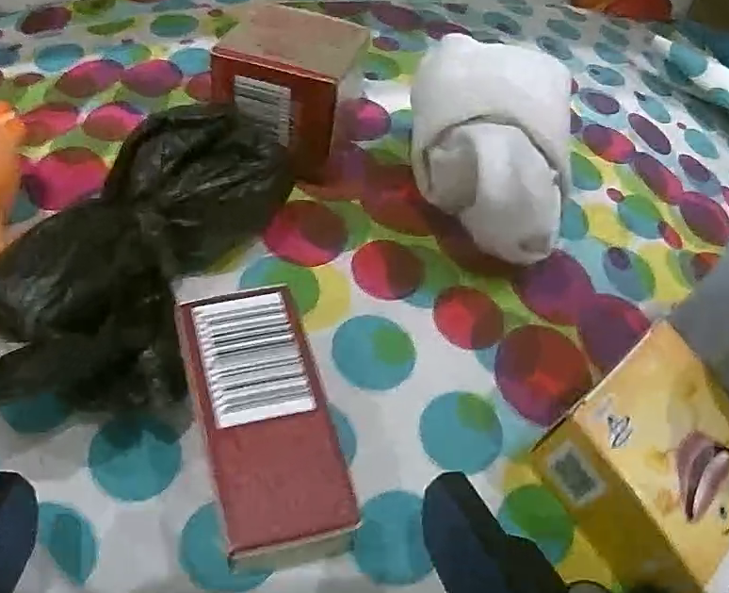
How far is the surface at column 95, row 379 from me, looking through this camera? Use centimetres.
12.2 cm
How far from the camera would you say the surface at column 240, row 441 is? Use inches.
4.5 in
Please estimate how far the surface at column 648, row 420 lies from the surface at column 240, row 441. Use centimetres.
10.0 cm
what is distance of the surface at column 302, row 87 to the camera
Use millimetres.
172 mm
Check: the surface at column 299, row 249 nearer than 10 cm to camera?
no
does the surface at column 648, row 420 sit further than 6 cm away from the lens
yes
